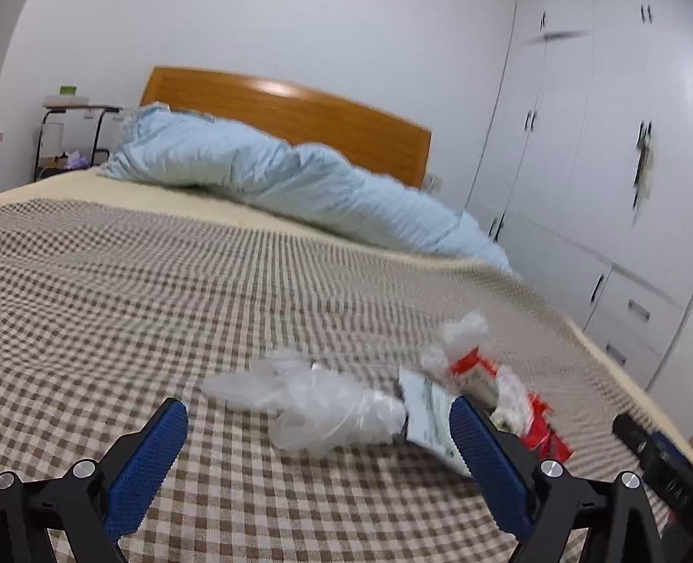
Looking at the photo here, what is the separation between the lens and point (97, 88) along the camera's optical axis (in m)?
1.315

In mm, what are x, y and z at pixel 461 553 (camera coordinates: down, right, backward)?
(169, 79, -146)

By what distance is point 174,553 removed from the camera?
0.325 feet

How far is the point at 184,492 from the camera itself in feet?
0.441

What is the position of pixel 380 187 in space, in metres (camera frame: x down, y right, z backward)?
(-0.271, 0.099, -0.915)

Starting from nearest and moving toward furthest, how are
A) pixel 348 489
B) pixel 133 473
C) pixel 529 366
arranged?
pixel 133 473, pixel 348 489, pixel 529 366

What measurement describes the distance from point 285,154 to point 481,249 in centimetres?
64.6

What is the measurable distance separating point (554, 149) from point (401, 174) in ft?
3.166

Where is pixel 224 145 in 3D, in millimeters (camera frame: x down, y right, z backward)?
(-435, -371, -920)

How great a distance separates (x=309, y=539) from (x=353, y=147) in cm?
195.1

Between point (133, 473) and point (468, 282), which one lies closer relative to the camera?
point (133, 473)

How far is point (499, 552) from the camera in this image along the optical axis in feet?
0.487

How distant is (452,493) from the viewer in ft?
0.641

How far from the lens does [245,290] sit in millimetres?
410

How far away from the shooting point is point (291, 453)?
192mm

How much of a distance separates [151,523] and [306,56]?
83.97 inches

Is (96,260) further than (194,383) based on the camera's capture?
Yes

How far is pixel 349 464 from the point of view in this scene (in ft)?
0.649

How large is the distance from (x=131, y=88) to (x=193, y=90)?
1.375ft

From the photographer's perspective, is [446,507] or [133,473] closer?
[133,473]

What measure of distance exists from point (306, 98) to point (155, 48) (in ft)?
3.310

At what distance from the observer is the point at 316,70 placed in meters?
1.683

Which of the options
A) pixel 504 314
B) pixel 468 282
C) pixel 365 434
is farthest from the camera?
pixel 468 282
